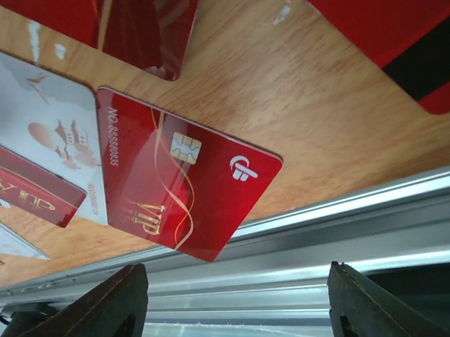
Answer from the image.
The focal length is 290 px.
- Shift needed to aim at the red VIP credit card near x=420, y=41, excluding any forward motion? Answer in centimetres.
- 3.2 cm to the right, 7.1 cm up.
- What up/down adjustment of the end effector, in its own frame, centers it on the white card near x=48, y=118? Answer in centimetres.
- 4.9 cm up.
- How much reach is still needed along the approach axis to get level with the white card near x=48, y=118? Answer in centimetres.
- Around 1.6 cm.
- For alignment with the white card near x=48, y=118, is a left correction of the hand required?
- Yes.
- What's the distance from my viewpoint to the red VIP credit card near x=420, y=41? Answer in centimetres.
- Around 5.1 cm.
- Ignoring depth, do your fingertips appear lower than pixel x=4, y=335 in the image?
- No.
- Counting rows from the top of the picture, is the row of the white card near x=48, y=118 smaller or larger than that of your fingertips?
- Smaller.
